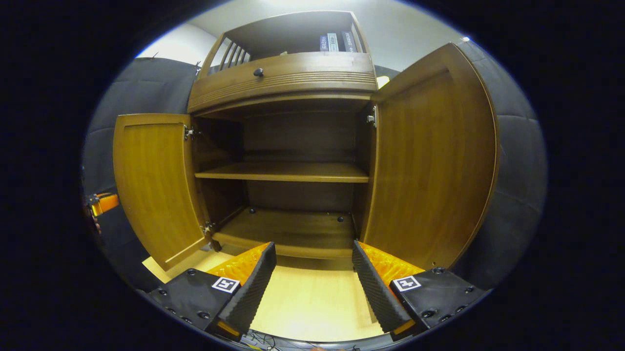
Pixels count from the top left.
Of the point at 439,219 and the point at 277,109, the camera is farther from the point at 277,109.
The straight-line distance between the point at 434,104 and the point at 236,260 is 25.0 cm.
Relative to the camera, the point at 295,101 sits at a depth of 35.4 cm.
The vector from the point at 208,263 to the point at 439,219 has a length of 72.8 cm.
